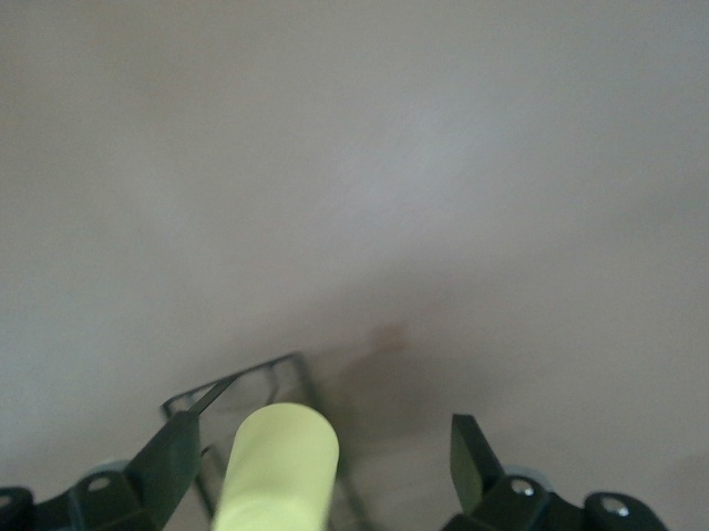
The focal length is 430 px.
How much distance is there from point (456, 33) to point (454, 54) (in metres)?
0.02

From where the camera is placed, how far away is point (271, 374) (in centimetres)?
37.8

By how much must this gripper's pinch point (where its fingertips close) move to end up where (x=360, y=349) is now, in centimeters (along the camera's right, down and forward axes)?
(1.4, 1.1, 20.6)

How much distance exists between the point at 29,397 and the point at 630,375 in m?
0.54

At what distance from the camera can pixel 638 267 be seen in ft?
1.13

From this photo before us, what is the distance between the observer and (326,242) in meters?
0.36

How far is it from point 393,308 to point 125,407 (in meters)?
0.26

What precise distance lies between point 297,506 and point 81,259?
31.0cm

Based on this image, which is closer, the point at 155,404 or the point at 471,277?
the point at 471,277

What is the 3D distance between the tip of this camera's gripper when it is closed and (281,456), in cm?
7.6

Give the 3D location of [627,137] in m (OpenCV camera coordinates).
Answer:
(0.215, -0.103, 0.338)

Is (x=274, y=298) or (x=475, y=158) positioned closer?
(x=475, y=158)

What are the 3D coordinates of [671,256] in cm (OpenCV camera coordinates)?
(25.4, -0.9, 34.2)

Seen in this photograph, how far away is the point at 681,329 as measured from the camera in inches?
13.64

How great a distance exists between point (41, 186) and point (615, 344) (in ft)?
1.69

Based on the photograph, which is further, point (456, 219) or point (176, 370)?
point (176, 370)

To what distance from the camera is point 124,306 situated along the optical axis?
1.258 ft

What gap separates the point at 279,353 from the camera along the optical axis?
1.232 feet

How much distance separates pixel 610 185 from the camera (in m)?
0.34

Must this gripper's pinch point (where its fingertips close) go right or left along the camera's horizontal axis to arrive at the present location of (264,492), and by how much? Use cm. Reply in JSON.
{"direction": "left", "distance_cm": 3.4}

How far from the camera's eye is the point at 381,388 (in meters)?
0.37

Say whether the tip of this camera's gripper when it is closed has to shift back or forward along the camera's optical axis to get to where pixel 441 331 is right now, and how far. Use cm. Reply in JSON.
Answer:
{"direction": "forward", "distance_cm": 19.9}

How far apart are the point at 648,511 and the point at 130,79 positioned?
435 mm

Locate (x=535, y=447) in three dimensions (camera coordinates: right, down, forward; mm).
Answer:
(153, 155, 364)

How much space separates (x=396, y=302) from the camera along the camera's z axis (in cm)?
36.4
